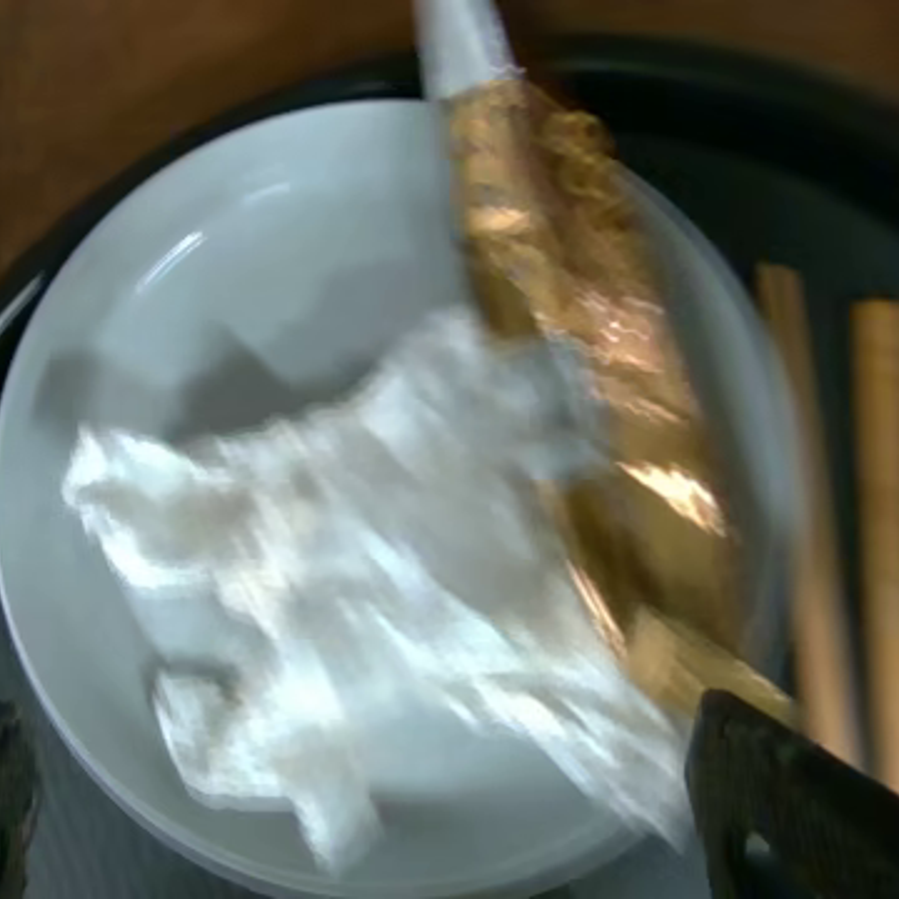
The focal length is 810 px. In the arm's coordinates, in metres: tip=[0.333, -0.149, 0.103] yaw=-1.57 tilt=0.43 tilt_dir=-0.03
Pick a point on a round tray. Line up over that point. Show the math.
Round tray: at (810, 178)
Going straight down, the gripper lands at: (361, 605)
Gap right in the picture ~ 0.112 m
Gap up in the picture ~ 0.100 m
Picture right, in the arm's axes = (cos(yaw), sin(yaw)) = (cos(-1.57), sin(-1.57)) = (0.001, -1.000)
Picture up, in the arm's axes = (-sin(yaw), cos(yaw)) = (1.000, 0.001)
Move = gap right * picture right + gap up * picture up = 0.112 * (0.001, -1.000) + 0.100 * (1.000, 0.001) = (0.100, -0.112) m
New position = tip + move = (0.333, -0.149) + (0.100, -0.112) = (0.433, -0.261) m
Length of the move = sqrt(0.100**2 + (-0.112)**2) = 0.150 m
Lined up before the move (within 0.02 m)? 0.150 >= 0.02, so no
